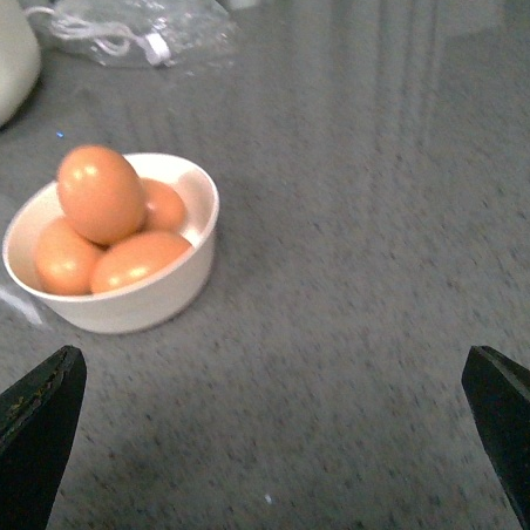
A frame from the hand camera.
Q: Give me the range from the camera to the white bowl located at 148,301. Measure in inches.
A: Approximately 9 inches
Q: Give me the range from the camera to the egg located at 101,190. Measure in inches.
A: Approximately 9 inches
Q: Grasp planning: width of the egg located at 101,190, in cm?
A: Approximately 4 centimetres
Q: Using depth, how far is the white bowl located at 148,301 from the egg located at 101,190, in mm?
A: Approximately 59 millimetres
